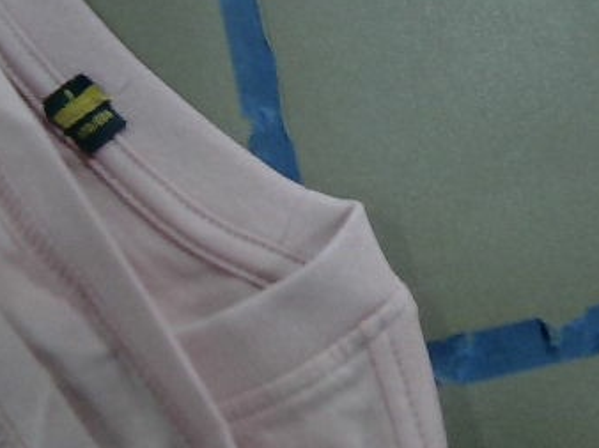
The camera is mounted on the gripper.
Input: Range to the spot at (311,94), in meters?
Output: 0.187
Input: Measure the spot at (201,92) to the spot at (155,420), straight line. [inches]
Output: 2.8
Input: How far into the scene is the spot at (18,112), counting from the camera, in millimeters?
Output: 183
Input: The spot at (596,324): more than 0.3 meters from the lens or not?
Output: no
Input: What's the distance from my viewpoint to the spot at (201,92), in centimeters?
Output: 18.8
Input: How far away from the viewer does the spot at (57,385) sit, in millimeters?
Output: 170
